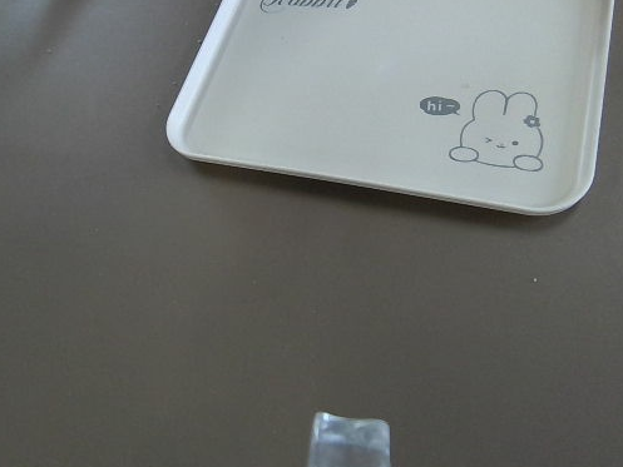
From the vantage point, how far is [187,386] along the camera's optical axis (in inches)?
14.63

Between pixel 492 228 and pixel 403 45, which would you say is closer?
pixel 492 228

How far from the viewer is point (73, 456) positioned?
36.7 cm

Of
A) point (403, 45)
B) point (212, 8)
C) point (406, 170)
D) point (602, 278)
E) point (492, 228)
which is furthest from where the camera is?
point (212, 8)

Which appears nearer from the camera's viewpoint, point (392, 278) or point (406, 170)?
point (392, 278)

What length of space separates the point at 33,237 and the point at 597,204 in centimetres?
40.6

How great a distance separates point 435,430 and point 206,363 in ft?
0.48

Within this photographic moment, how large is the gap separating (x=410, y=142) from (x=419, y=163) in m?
0.02

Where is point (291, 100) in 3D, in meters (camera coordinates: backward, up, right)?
(-0.452, 0.105, -0.016)

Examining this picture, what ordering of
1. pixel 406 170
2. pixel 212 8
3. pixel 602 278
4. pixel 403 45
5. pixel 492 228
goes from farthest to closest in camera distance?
1. pixel 212 8
2. pixel 403 45
3. pixel 406 170
4. pixel 492 228
5. pixel 602 278

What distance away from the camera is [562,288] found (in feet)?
1.15

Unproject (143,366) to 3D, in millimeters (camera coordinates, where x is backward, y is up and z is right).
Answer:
(-383, -88, -111)

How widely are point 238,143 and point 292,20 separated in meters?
0.13

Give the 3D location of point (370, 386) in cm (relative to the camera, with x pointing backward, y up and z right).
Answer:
(-34.9, -9.1, 3.5)

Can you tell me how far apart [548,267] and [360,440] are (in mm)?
229

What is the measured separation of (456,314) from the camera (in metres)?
0.36

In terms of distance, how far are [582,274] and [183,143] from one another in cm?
29.5

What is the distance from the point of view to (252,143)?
44.2 centimetres

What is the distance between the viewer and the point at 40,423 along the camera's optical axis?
381mm

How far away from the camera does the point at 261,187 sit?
42.5 centimetres

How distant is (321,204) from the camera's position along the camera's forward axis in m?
0.41

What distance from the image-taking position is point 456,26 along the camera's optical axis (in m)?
0.45
